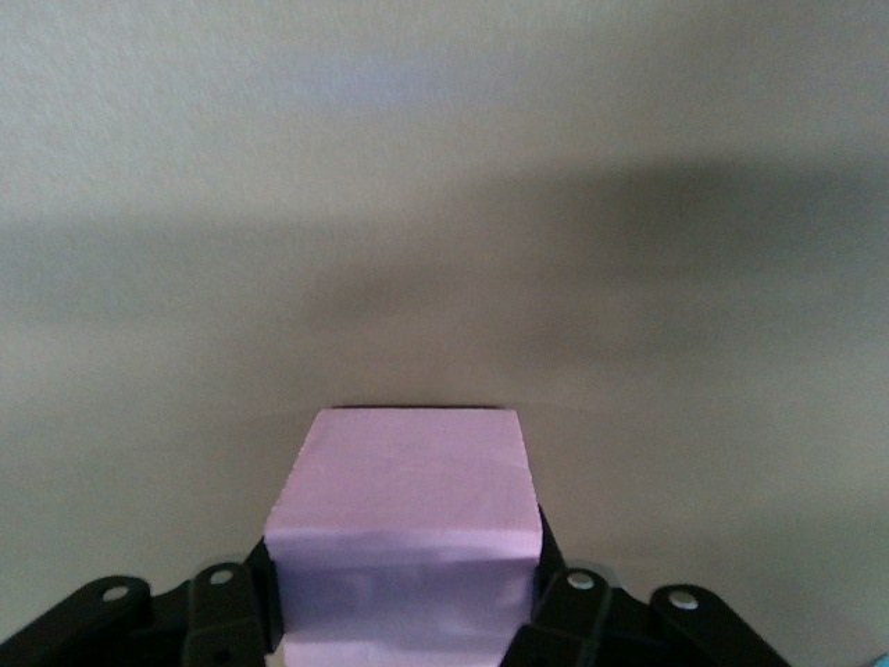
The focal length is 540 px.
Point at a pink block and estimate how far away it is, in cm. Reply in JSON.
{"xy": [403, 528], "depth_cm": 11.6}
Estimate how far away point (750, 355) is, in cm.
17.1
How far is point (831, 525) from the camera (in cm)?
19.7
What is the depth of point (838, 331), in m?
0.169
